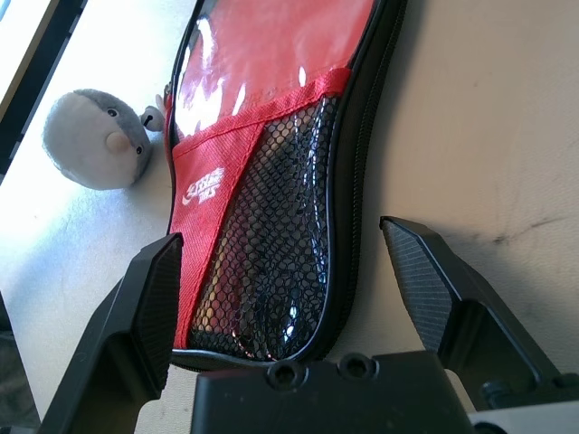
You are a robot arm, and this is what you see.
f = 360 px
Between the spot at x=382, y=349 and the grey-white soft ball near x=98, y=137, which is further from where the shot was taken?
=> The grey-white soft ball near x=98, y=137.
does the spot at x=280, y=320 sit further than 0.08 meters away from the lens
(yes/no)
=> Yes.
